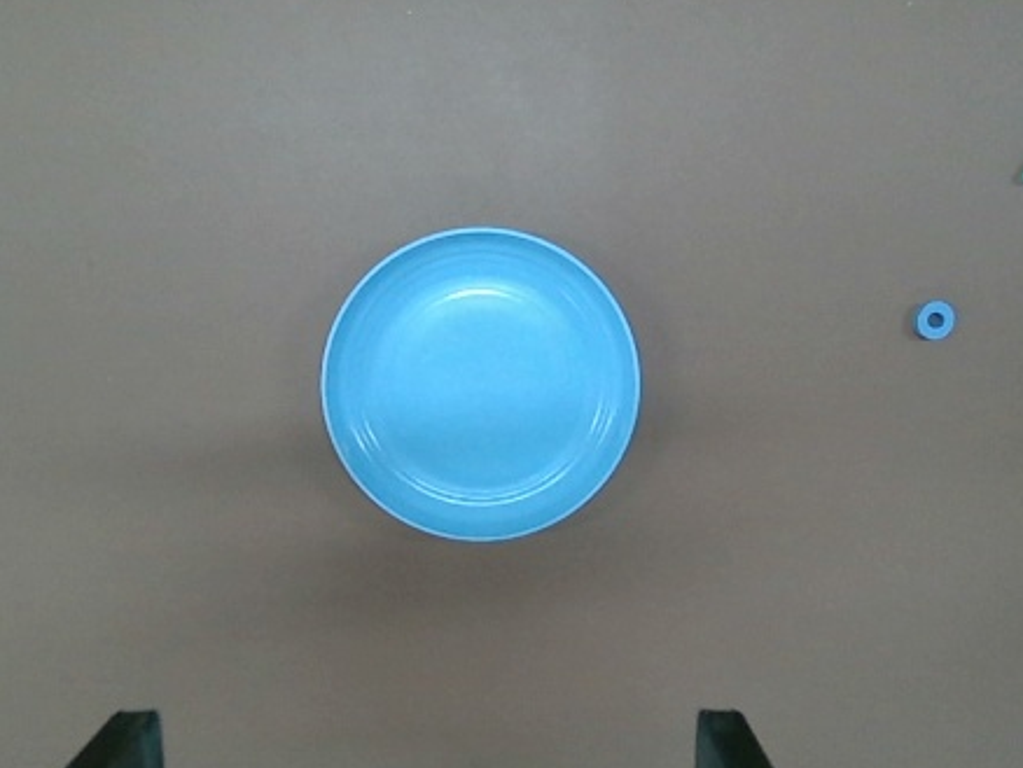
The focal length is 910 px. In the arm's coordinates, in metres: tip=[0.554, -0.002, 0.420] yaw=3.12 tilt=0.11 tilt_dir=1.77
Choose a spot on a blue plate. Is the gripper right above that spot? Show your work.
Blue plate: at (477, 376)
Going straight down, the gripper lands at: (456, 360)
Error right in the picture ≈ 0.013 m
Error up in the picture ≈ -0.011 m
Picture right, in the arm's axes = (cos(yaw), sin(yaw)) = (cos(3.12), sin(3.12)) = (-1.000, 0.022)
Picture up, in the arm's axes = (-sin(yaw), cos(yaw)) = (-0.022, -1.000)
Move = error right × picture right + error up × picture up = 0.013 × (-1.000, 0.022) + (-0.011) × (-0.022, -1.000) = (-0.013, 0.011) m
New position = tip + move = (0.554, -0.002) + (-0.013, 0.011) = (0.541, 0.009) m
Length of the move = √((-0.013)² + 0.011²) = 0.017 m
Lined up (within 0.02 m)? 0.017 < 0.02, so yes
